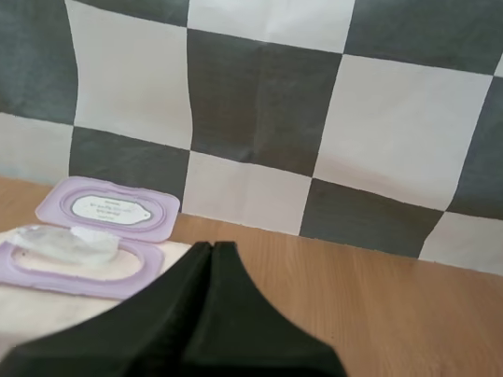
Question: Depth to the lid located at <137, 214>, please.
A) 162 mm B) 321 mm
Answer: B) 321 mm

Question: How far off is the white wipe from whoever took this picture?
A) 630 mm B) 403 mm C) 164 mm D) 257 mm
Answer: D) 257 mm

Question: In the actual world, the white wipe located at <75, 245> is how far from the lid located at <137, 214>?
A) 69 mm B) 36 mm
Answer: A) 69 mm

